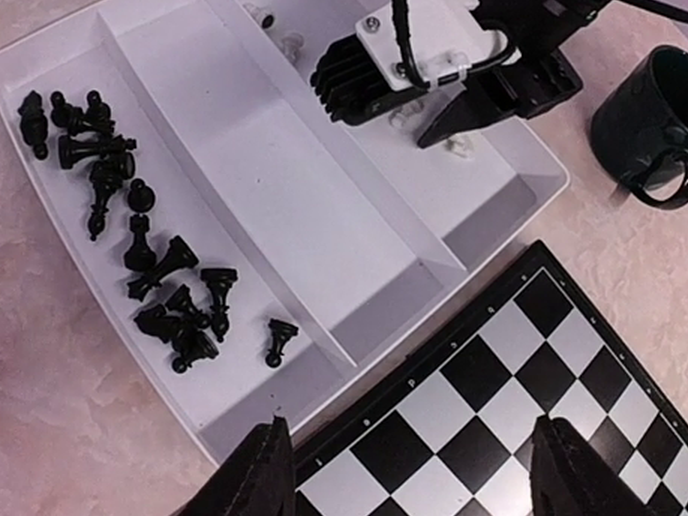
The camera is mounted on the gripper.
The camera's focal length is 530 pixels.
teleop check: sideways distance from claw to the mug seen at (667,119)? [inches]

Estimate: 7.0 inches to the right.

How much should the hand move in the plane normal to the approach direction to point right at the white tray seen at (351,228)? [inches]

The sideways and vertical offset from the gripper's axis to the white tray seen at (351,228) is 1.2 inches to the left and 2.7 inches down.

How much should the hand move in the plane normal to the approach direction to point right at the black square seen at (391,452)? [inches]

You'd move 0.3 inches to the left and 5.4 inches down.

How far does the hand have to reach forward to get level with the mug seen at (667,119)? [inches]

Roughly 9.8 inches ahead of the tips.

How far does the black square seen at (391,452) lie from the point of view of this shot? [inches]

About 9.4 inches from the camera.

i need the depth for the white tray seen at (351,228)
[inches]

That's 11.9 inches.

